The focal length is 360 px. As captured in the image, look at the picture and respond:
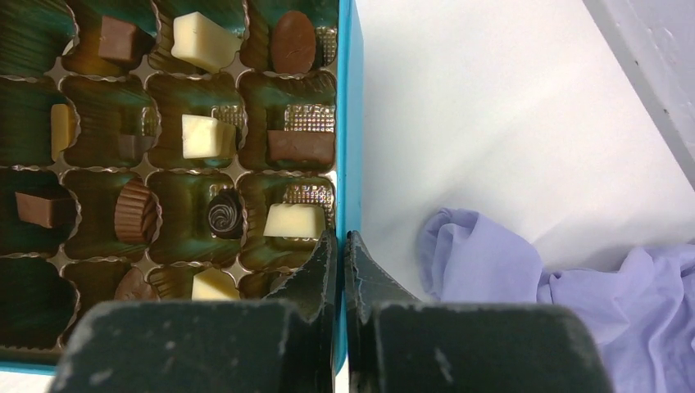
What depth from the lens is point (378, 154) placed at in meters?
0.250

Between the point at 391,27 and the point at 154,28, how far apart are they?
5.97 inches

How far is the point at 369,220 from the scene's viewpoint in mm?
251

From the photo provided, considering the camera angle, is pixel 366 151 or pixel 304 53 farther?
pixel 366 151

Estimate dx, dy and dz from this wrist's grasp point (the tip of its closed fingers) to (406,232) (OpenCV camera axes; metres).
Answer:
(0.046, 0.008, 0.107)

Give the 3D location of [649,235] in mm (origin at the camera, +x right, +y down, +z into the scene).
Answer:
(253, 31, 293)

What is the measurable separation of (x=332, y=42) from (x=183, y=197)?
110 mm

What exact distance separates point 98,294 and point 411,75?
0.767 ft

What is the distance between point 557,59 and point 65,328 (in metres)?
0.363

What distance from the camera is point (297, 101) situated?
0.181 meters

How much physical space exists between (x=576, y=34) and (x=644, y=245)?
0.181 metres

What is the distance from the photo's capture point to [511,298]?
0.640 feet

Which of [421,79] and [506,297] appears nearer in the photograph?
[506,297]

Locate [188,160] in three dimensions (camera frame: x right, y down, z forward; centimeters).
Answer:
(-8.1, -1.9, 18.2)

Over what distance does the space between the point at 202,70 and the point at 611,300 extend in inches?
10.52

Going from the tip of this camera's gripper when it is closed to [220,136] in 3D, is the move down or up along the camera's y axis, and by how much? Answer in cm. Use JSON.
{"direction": "up", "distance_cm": 4.6}

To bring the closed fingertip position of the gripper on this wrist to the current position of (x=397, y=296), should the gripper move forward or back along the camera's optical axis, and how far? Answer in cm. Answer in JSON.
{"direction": "back", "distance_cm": 7.0}

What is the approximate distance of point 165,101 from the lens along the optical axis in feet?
0.574

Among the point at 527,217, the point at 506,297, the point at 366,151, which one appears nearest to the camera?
the point at 506,297

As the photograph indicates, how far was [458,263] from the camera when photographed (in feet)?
0.634

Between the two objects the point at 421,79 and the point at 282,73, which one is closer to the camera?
the point at 282,73

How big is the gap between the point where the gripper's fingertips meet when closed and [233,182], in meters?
0.061

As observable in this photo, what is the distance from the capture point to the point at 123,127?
19.3 cm

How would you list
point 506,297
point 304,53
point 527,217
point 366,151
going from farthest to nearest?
point 527,217 → point 366,151 → point 506,297 → point 304,53

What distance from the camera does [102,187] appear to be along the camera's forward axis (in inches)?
7.28

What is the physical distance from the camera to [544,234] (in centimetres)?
27.6

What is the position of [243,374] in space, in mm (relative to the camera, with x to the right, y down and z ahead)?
(-9, 15, 30)
